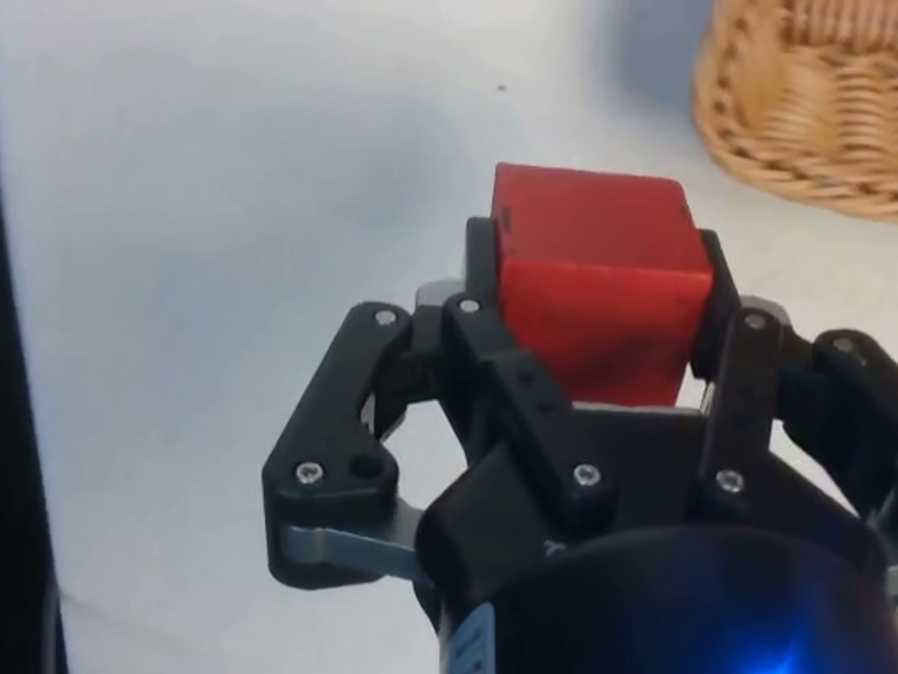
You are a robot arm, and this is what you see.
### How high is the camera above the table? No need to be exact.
0.34m

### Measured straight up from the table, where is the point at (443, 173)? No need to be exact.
0.00m

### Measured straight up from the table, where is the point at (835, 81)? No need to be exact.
0.02m

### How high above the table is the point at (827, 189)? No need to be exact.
0.07m

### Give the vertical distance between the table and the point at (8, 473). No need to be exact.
0.00m

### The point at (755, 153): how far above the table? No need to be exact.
0.07m

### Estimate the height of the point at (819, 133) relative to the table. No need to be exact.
0.05m

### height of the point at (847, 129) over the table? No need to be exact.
0.04m

